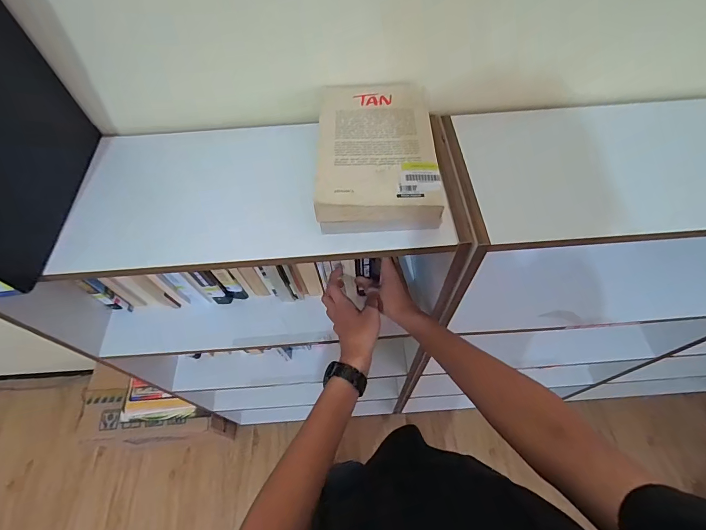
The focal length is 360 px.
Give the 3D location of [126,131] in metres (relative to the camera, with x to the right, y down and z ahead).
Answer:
(-0.340, -0.201, 0.537)

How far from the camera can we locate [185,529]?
4.145 ft

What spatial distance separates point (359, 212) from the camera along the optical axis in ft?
1.29

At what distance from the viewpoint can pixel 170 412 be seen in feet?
3.94

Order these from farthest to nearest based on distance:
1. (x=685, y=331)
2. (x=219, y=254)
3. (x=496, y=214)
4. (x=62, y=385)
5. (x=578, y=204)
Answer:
(x=62, y=385)
(x=685, y=331)
(x=219, y=254)
(x=496, y=214)
(x=578, y=204)

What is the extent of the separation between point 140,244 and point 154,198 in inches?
3.01

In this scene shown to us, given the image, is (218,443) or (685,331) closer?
(685,331)

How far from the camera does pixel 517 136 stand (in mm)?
513

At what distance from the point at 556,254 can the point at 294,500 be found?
0.75 meters

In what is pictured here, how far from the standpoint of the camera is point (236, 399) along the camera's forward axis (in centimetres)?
139.9

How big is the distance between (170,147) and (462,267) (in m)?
0.49

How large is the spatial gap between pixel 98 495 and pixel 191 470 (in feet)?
1.12

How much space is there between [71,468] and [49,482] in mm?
87

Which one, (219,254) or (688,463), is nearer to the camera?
(219,254)

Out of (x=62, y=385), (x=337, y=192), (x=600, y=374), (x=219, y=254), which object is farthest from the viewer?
(x=62, y=385)

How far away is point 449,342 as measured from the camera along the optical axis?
50.1 centimetres

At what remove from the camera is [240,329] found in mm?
731

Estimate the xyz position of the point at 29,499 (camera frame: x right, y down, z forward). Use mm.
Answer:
(-1205, 874, 1330)

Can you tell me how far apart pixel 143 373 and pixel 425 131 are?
85.5 centimetres

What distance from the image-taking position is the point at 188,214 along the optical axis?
0.60 meters

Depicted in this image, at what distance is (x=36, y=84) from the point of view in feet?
1.56

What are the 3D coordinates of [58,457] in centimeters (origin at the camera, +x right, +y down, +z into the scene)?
(-114.2, 74.4, 138.6)

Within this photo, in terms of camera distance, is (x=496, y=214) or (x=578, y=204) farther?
(x=496, y=214)
